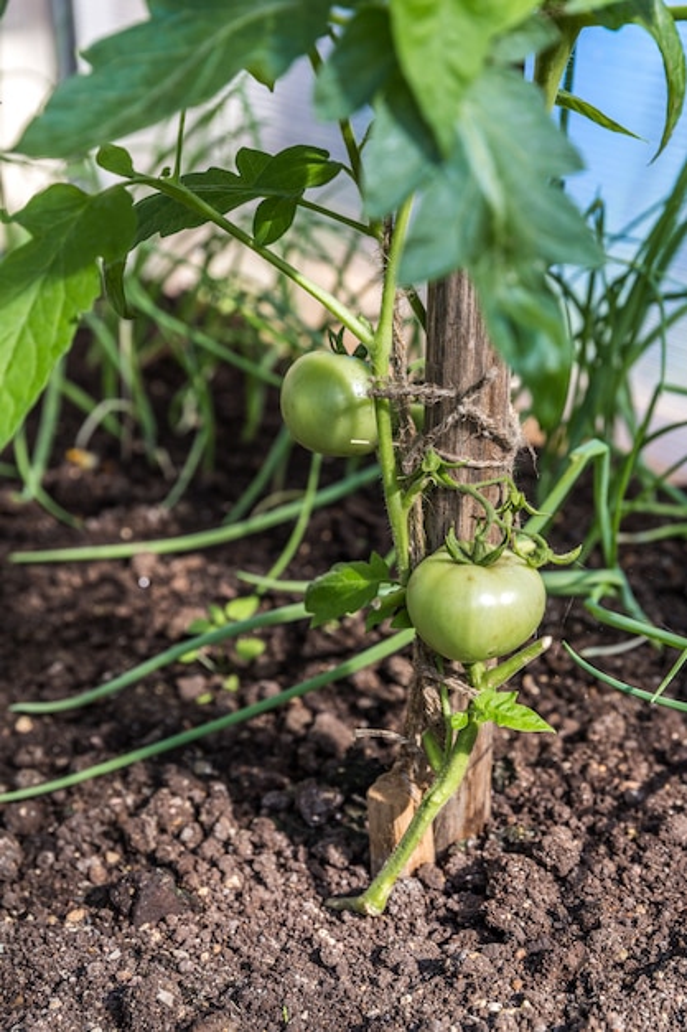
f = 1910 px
(1) Distance between the wooden stake seen at (447,510) and the tomato leaf seen at (495,220) please
Report lengths in centimetres. Tell me briefly.
Solution: It's about 26.6 centimetres.
(2) How far away does the tomato leaf seen at (495,220) sit from the point where this was shot? Report lengths in centimetres. Tell me briefly.
Solution: I'd say 68.4 centimetres.
(3) Looking at this photo, what's the depth of the wooden stake seen at (447,510)? Report lengths in centimetres. Tell me briefly.
Solution: Estimated at 92.8 centimetres.
(4) How far does the camera sit from point (508,635)? Report lengths in centimetres. Tell me briefly.
Solution: 86.2 centimetres.
